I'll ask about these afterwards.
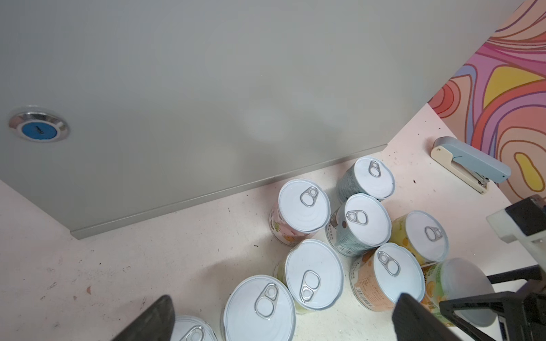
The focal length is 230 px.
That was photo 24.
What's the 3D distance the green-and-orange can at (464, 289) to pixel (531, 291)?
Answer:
74 millimetres
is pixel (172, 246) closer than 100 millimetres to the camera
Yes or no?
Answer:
no
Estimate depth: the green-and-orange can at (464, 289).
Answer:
270 millimetres
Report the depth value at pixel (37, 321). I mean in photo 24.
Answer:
236 millimetres
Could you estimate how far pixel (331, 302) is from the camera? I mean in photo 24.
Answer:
252 millimetres
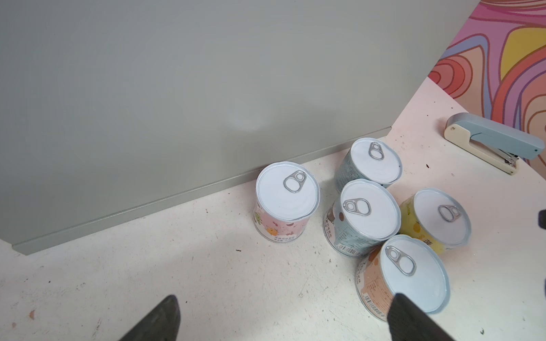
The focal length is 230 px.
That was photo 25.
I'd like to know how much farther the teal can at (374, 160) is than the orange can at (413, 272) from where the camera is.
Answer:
82 millimetres
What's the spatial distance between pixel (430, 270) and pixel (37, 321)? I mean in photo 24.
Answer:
461 millimetres
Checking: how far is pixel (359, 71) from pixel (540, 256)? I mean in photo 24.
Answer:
249 millimetres
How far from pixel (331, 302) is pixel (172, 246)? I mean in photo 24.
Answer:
207 millimetres
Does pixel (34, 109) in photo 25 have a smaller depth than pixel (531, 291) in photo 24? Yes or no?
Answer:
yes
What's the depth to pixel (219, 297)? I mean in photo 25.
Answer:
243 millimetres
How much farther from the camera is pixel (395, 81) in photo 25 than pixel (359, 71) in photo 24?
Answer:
68 millimetres
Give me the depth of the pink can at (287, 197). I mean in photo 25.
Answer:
255 millimetres
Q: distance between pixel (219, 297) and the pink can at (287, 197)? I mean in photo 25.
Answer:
124 millimetres
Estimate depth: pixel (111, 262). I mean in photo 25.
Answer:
250 millimetres
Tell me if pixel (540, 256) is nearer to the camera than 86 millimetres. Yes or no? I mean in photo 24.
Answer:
no
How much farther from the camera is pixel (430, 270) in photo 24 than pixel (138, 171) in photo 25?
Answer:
73 millimetres
